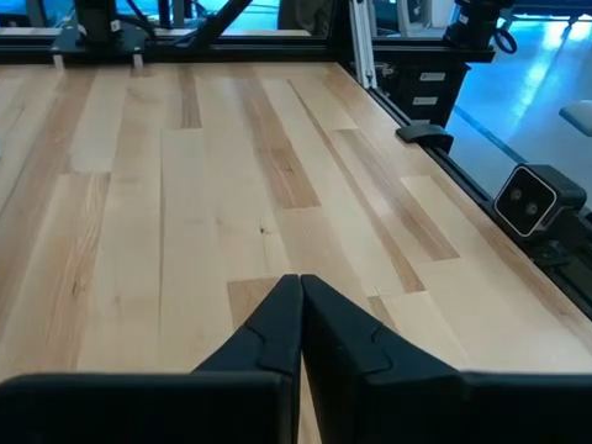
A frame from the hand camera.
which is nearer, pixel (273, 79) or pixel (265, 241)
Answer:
Pixel (265, 241)
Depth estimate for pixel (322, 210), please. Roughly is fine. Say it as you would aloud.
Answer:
Thirty-six centimetres
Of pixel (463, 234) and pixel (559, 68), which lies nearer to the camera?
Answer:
Pixel (463, 234)
